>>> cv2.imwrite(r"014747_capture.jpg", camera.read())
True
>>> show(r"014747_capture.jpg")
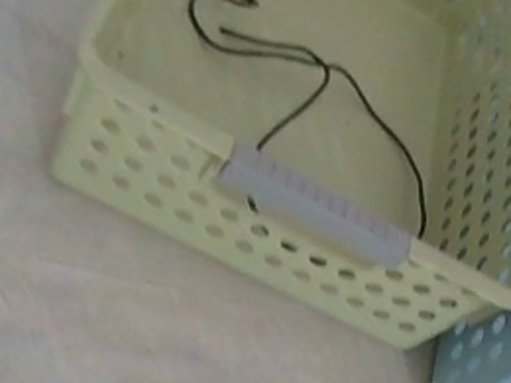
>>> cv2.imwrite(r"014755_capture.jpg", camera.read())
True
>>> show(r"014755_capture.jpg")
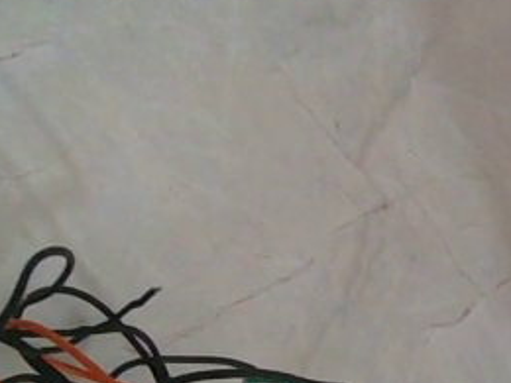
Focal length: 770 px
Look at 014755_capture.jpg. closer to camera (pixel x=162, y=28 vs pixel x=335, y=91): pixel x=162, y=28
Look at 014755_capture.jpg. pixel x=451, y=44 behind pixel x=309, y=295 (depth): 1.9 inches
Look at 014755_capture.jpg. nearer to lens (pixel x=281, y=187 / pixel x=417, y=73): pixel x=281, y=187
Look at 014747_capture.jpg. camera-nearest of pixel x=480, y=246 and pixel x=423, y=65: pixel x=480, y=246
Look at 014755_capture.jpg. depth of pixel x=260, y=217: 8.8 inches
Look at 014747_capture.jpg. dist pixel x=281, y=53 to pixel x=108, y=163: 6.4 inches
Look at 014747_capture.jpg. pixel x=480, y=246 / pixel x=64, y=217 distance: 7.6 inches
